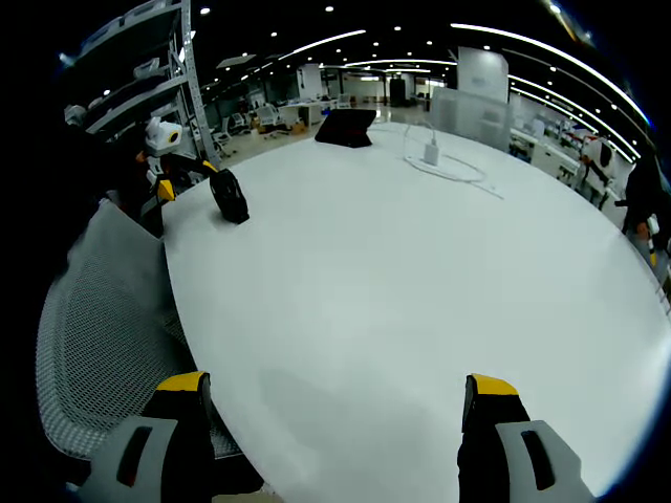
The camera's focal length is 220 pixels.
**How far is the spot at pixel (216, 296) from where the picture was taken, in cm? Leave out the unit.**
24.7

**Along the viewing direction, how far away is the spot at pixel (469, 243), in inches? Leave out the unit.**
11.0

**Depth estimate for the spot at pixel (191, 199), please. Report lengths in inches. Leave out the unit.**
19.3

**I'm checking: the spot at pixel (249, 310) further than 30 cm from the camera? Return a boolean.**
False

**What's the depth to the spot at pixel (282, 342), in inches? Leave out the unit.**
7.9

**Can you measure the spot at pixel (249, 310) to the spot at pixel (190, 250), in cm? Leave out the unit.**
19.1

